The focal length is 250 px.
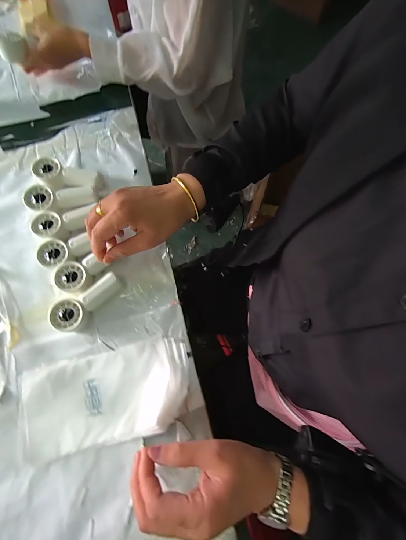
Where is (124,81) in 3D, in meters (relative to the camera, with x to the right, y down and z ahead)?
(-0.158, -0.384, 0.502)

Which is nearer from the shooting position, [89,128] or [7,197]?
[7,197]

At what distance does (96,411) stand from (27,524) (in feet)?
0.477

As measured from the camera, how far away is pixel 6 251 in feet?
1.350

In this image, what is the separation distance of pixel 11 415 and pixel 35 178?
36.3cm

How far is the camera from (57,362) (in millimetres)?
361

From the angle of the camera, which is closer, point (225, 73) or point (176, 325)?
point (176, 325)

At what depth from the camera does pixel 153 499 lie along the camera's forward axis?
0.220 m

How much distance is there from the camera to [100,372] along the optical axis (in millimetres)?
359

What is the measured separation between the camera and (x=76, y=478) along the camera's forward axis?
32.4 cm

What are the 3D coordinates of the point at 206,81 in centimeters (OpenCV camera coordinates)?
(0.7, -40.2, 52.8)

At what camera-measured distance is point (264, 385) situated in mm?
405

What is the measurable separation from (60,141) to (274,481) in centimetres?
61.3

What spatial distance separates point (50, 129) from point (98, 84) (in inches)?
5.56

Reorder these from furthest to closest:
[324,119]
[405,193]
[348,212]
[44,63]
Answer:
[44,63] > [324,119] > [348,212] > [405,193]

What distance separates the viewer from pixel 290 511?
236 millimetres

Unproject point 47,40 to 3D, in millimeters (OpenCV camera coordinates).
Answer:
(-285, -420, 453)

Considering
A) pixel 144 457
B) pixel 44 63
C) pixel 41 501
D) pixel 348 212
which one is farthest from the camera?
pixel 44 63

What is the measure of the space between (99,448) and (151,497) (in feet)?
0.493

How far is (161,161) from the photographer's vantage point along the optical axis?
1325 mm

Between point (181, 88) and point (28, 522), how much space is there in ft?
2.422

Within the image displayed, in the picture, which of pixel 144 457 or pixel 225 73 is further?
pixel 225 73

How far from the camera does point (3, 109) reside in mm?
489
